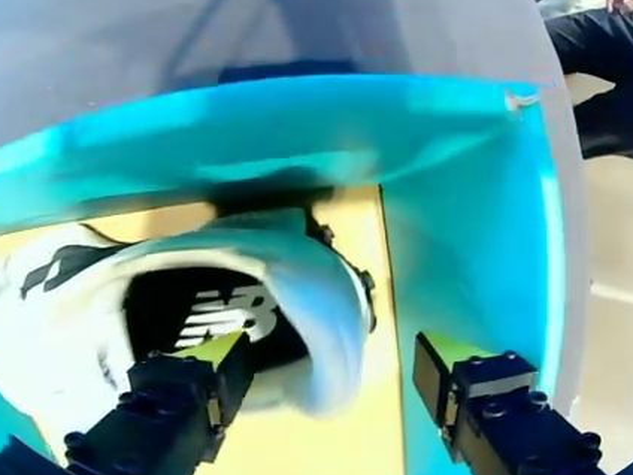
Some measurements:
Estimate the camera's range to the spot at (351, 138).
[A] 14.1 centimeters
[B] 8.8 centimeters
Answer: [B]
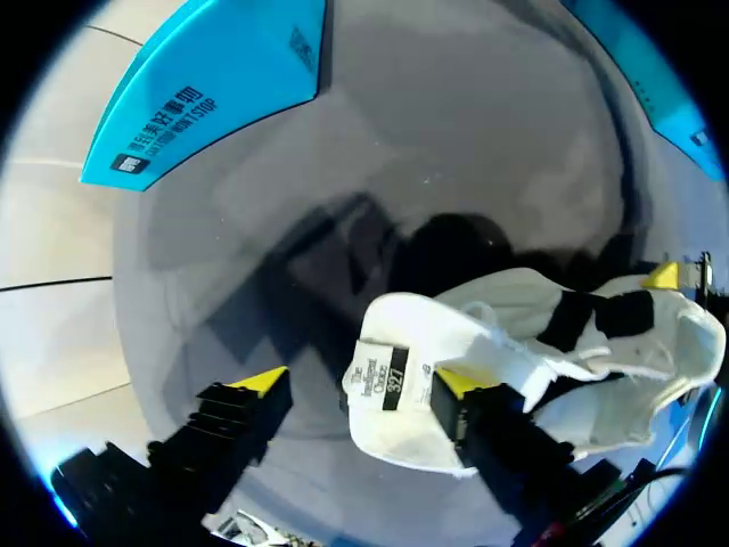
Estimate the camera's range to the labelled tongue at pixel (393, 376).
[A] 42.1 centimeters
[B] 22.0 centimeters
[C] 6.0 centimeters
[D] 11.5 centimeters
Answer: [D]
